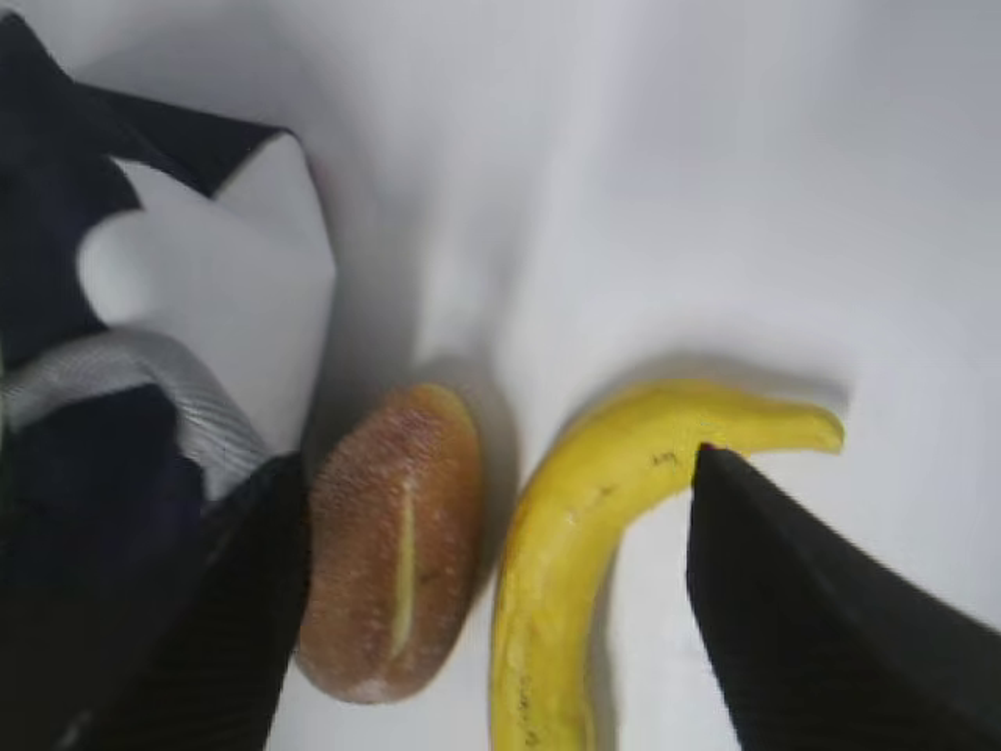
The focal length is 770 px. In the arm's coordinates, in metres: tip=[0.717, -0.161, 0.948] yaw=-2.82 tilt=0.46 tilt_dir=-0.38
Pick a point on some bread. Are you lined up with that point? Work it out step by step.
Bread: pixel (398, 492)
Spot straight below the gripper: (645, 365)
Error right in the image ≈ -0.069 m
Error up in the image ≈ -0.036 m
Image right, in the arm's axes = (cos(yaw), sin(yaw)) = (cos(-2.82), sin(-2.82)) = (-0.949, -0.316)
Image up, in the arm's axes = (-sin(yaw), cos(yaw)) = (0.316, -0.949)
Move = error right × image right + error up × image up = -0.069 × (-0.949, -0.316) + (-0.036) × (0.316, -0.949) = (0.054, 0.056) m
New position = tip + move = (0.717, -0.161) + (0.054, 0.056) = (0.771, -0.105) m
Length of the move = √(0.054² + 0.056²) = 0.078 m
Lined up (within 0.02 m)? 0.078 ≥ 0.02, so no
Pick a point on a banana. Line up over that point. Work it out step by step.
Banana: pixel (627, 457)
Spot straight below the gripper: (645, 365)
Error right in the image ≈ 0.001 m
Error up in the image ≈ -0.022 m
Image right, in the arm's axes = (cos(yaw), sin(yaw)) = (cos(-2.82), sin(-2.82)) = (-0.949, -0.316)
Image up, in the arm's axes = (-sin(yaw), cos(yaw)) = (0.316, -0.949)
Move = error right × image right + error up × image up = 0.001 × (-0.949, -0.316) + (-0.022) × (0.316, -0.949) = (-0.008, 0.021) m
New position = tip + move = (0.717, -0.161) + (-0.008, 0.021) = (0.709, -0.140) m
Length of the move = √((-0.008)² + 0.021²) = 0.022 m
Lined up before the move (within 0.02 m)? 0.022 ≥ 0.02, so no
